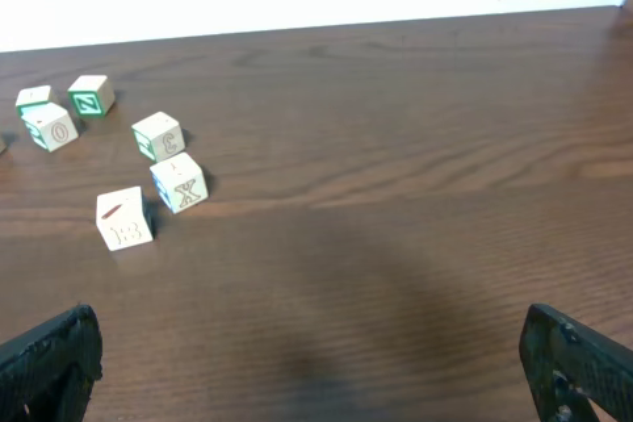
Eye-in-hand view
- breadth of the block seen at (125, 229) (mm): 33
